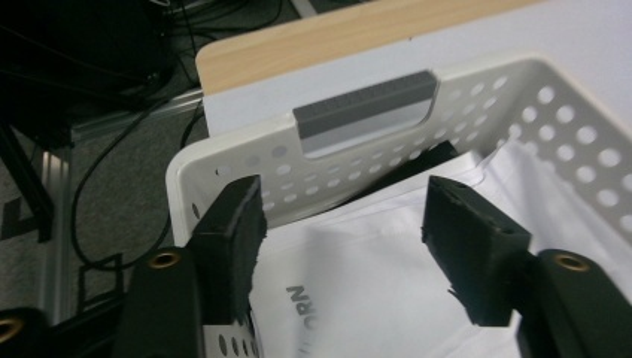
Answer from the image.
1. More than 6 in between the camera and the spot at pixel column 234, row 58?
Yes.
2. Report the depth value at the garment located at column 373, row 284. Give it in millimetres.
~189 mm.
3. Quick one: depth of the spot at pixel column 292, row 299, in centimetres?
~18.1 cm.
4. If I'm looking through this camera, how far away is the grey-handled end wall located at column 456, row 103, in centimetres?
~18.9 cm.
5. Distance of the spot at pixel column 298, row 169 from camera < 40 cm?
Yes.
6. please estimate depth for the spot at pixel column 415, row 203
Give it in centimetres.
~20.4 cm.
